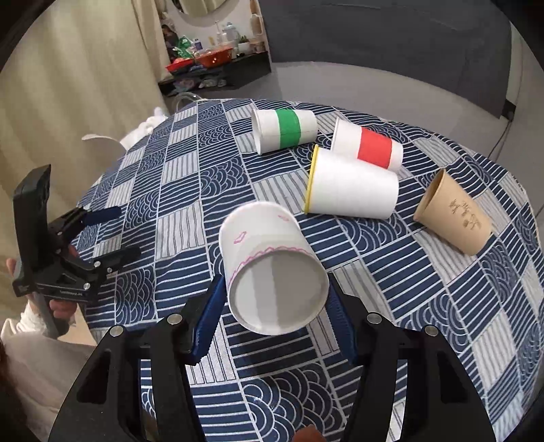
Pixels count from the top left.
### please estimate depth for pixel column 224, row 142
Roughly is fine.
36cm.

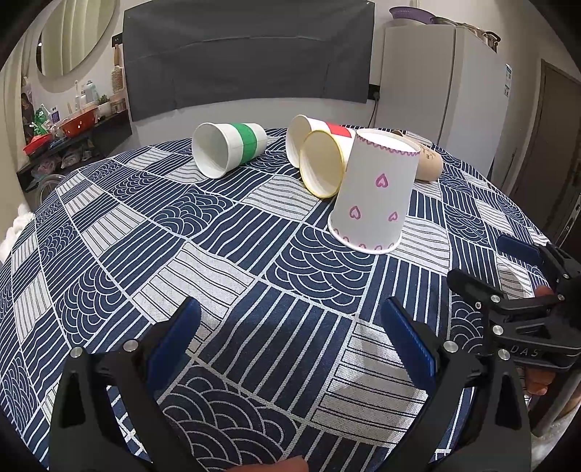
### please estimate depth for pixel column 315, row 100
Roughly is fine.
91cm.

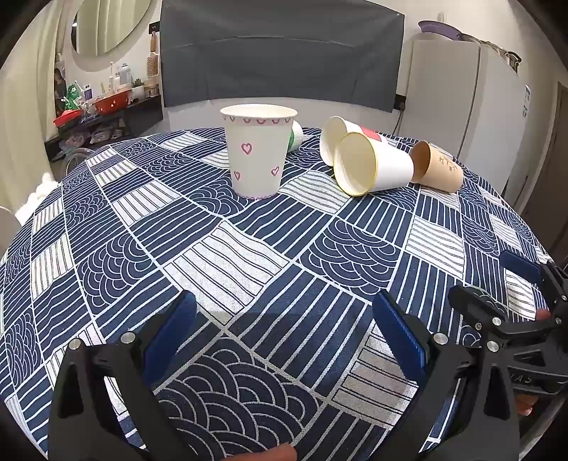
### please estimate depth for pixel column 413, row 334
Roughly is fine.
7cm.

